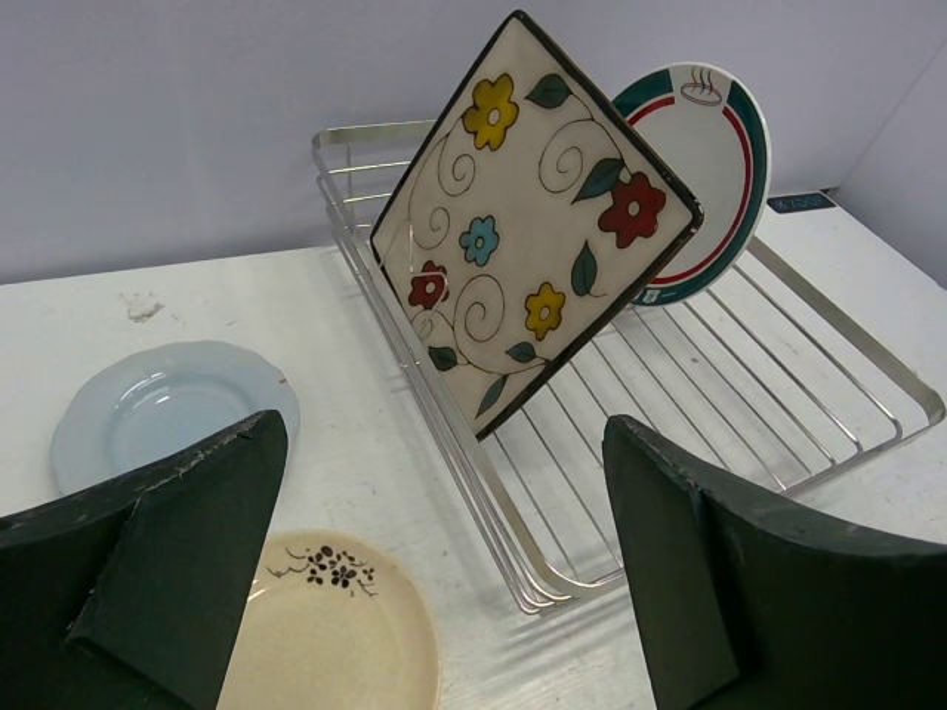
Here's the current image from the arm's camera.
Given the gripper's current pointing direction, how far ahead of the fingertips is the square floral plate at pixel column 530, row 215 (centimeters)? A rough figure will do. Leave out the unit.
22

Should the hand be moved left or right to match up with the square floral plate at pixel column 530, row 215?
right

Tell me whether the teal-rimmed plate at pixel column 699, row 117 or the cream plate at pixel column 336, row 632 is closer to the end effector's fingertips.
cream plate

